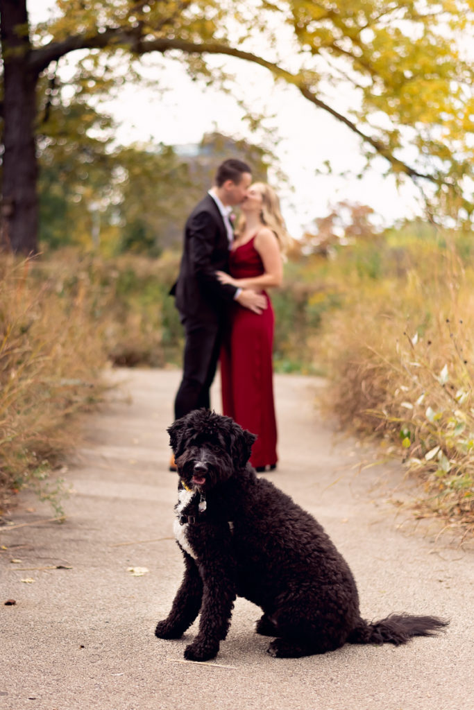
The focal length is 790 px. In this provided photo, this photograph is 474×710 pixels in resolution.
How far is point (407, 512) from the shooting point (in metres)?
5.45

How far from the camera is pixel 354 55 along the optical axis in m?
11.2

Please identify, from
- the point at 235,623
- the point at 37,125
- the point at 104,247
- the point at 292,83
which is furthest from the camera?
the point at 104,247

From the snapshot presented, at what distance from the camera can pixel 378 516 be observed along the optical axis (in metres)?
5.54

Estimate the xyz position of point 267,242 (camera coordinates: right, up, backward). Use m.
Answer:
(0.25, 0.94, -6.60)

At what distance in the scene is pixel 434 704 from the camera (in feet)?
9.28

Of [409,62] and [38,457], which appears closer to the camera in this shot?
[38,457]

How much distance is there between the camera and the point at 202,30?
11.3 metres

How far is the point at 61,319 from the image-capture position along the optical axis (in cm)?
823

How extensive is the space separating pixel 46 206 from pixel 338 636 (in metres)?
29.4

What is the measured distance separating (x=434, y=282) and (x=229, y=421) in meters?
4.80

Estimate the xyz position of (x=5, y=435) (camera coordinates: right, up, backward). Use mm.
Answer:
(-1494, -518, -5113)

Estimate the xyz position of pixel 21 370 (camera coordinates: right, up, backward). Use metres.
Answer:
(-1.55, -0.11, -5.70)

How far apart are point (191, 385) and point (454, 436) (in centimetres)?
266

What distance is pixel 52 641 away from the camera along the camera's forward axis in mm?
3318

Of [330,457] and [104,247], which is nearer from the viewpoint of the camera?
[330,457]

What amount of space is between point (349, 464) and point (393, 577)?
2.90 m

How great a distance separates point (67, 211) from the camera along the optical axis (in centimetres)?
3133

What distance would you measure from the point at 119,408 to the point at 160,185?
8.78 m

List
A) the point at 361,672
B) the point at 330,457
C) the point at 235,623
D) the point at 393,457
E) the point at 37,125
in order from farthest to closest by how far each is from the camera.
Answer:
the point at 37,125 → the point at 330,457 → the point at 393,457 → the point at 235,623 → the point at 361,672

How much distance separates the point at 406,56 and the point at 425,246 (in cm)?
395

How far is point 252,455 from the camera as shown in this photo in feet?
22.0
